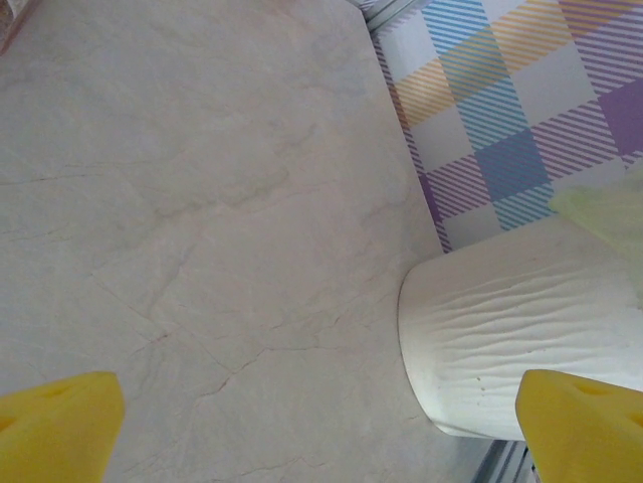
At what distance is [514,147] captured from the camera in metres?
0.61

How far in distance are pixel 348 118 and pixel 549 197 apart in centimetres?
33.0

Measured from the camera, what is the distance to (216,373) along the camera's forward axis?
0.27m

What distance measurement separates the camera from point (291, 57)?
0.46m

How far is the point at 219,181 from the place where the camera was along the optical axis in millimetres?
320

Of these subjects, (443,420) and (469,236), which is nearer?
(443,420)

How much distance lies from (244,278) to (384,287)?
7.92 inches

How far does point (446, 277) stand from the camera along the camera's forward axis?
0.44 metres

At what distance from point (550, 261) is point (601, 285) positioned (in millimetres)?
47

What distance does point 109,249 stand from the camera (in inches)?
9.40

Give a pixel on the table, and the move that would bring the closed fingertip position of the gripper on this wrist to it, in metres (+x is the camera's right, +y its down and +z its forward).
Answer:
(201, 201), offset (-0.088, -0.066, 0.208)

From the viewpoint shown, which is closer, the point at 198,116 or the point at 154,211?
the point at 154,211

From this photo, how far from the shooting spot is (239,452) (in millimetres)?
263

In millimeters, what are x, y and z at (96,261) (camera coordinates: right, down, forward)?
(-129, 11, 232)

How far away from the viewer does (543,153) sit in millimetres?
585

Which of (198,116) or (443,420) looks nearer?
(198,116)

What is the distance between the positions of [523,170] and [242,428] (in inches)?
21.79

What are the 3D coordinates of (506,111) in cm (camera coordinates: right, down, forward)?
(29.7, -20.4, 60.9)
